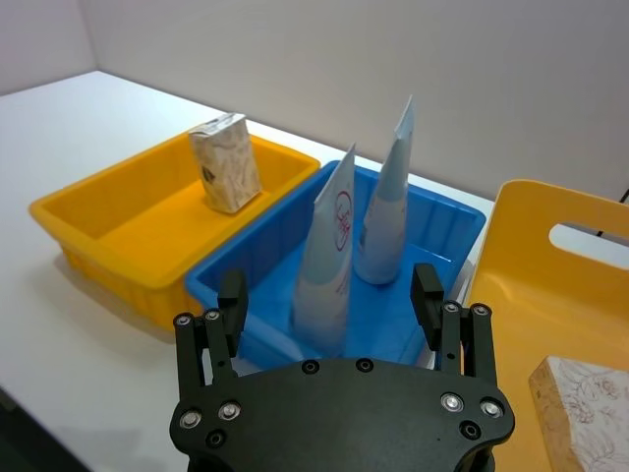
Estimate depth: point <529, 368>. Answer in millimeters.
It's roughly 324 millimeters from the lens.
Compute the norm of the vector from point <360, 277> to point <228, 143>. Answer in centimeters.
I get 19.9 centimeters.
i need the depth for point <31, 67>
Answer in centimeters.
It's about 73.0 centimeters away.
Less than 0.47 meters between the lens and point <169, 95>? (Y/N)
N.
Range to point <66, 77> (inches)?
About 30.7 inches.
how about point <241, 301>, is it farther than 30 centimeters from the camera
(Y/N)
N.
